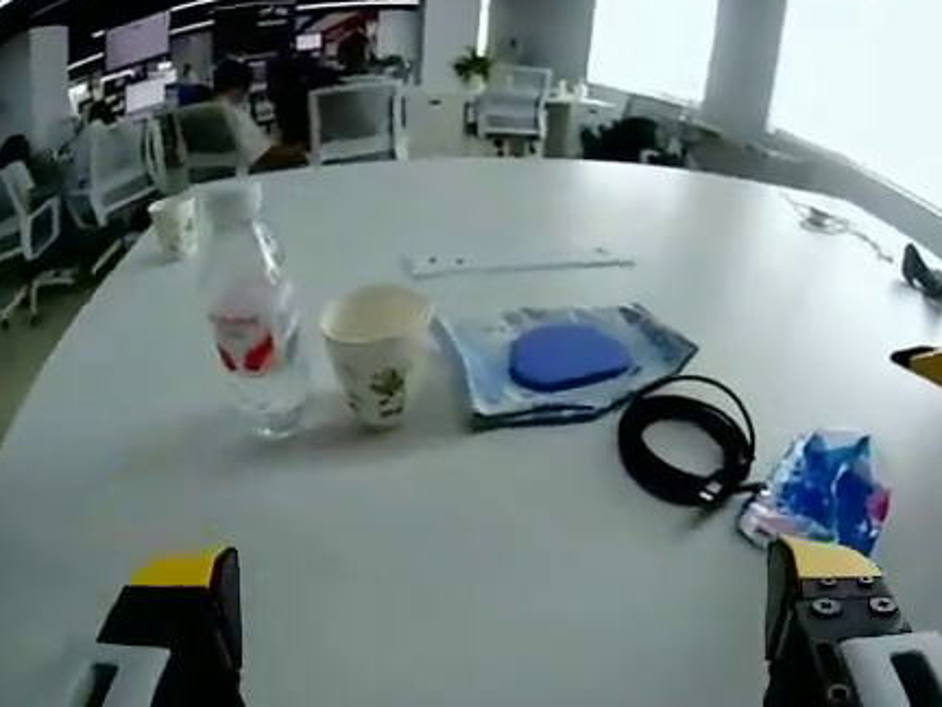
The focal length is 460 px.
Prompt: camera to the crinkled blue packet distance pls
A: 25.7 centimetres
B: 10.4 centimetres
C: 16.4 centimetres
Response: A

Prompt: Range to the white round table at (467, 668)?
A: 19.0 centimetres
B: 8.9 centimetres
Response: A

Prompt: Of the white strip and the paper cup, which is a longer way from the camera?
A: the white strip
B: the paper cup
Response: A

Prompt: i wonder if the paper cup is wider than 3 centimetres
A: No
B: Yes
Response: B

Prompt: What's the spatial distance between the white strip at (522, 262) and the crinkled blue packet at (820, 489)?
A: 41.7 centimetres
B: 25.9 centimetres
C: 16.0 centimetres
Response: A

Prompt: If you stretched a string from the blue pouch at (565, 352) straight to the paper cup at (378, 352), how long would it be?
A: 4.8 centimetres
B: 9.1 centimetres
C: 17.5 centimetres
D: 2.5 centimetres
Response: C

